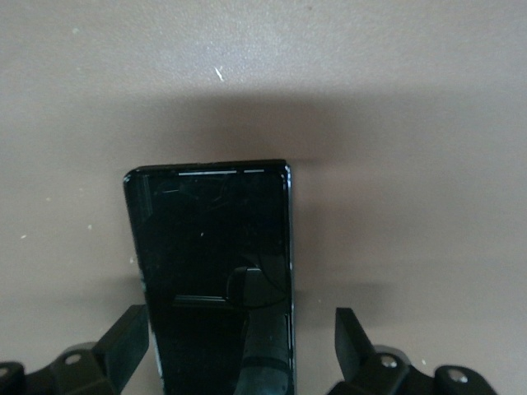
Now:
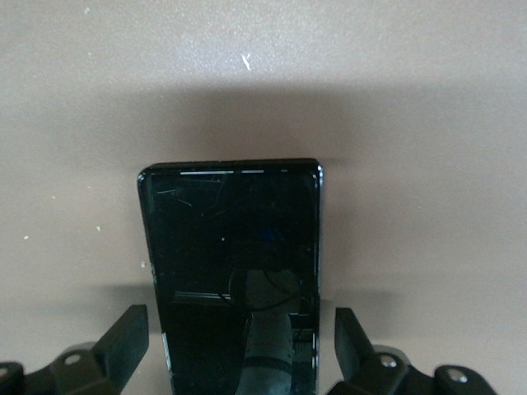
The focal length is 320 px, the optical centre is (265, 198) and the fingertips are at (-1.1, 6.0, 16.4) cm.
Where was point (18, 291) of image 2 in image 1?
[17, 287]
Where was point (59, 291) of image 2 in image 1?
[55, 286]
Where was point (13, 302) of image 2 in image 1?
[12, 297]
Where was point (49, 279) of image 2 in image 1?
[46, 275]
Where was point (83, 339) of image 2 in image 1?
[82, 336]
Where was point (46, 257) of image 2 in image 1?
[42, 255]
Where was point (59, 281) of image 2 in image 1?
[55, 277]
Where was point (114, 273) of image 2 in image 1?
[105, 268]
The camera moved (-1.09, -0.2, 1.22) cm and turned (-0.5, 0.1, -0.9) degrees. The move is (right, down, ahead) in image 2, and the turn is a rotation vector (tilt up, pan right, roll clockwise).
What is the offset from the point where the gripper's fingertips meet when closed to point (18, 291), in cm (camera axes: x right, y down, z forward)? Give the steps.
In image 1: (17, 287)
Lens distortion: small
With the camera's turn undone = (17, 287) rotated by (0.5, -0.1, 0.9) degrees = (15, 280)
Disparity in y = 280 - 291 = -11 px
Pixels from centre = 280 - 198 = 82 px
Depth = (focal length · move down - pixels from centre · move ahead) / disparity = (320 · (-0.2) - 82 · 1.22) / (-11) = (-64 - 100.04) / (-11) = -164.04 / (-11) = 14.9 cm
Right of the camera ≈ -11.7 cm
Down from the camera ≈ 4.4 cm
From the fingertips = (right, down, depth) - fingertips = (-11.7, 4.4, 14.9) - (-1.1, 6.0, 16.4) = (-10.6, -1.6, -1.5) cm
Between the fingers? no
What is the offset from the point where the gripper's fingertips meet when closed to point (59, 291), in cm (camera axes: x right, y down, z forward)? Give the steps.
In image 1: (55, 286)
Lens distortion: small
With the camera's turn undone = (55, 286) rotated by (0.5, -0.1, 0.9) degrees = (53, 280)
Disparity in y = 280 - 291 = -11 px
Pixels from centre = 280 - 198 = 82 px
Depth = (focal length · move down - pixels from centre · move ahead) / disparity = (320 · (-0.2) - 82 · 1.22) / (-11) = (-64 - 100.04) / (-11) = -164.04 / (-11) = 14.9 cm
Right of the camera = (x - centre x) · depth / focal length = (59 - 265) · 14.9 / 320 = -9.6 cm
Down from the camera = (y - centre y) · depth / focal length = (291 - 198) · 14.9 / 320 = 4.3 cm
From the fingertips = (right, down, depth) - fingertips = (-9.6, 4.3, 14.9) - (-1.1, 6.0, 16.4) = (-8.5, -1.7, -1.5) cm
Between the fingers? no
